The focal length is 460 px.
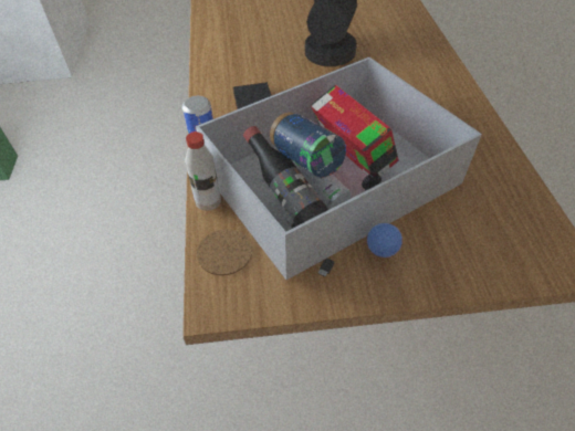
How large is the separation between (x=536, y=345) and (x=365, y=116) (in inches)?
36.06

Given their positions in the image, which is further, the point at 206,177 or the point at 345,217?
the point at 206,177

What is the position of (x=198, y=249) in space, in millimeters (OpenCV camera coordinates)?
(-156, 59, 794)

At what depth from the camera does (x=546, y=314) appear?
1.381 metres

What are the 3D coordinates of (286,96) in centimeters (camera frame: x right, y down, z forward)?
(-0.2, -23.3, 90.3)

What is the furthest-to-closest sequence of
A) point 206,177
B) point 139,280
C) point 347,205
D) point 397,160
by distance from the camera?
point 139,280 → point 397,160 → point 206,177 → point 347,205

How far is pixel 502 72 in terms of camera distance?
219.8 centimetres

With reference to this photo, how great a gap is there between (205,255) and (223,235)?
0.052 metres

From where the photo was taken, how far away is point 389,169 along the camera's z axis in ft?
3.010

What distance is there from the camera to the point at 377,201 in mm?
754

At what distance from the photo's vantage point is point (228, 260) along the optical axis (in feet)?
2.553

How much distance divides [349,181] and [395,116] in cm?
19.0

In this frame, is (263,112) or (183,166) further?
(183,166)

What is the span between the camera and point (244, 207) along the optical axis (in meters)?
0.781

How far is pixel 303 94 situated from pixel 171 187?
95.5 centimetres

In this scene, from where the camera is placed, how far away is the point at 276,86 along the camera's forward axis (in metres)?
1.113

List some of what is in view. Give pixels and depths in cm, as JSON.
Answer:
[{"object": "box", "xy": [357, 130], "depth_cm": 83.5}, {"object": "jar", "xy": [309, 144], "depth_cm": 72.3}, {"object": "bottle", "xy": [285, 180], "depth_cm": 77.1}]

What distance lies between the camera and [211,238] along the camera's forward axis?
2.656 ft
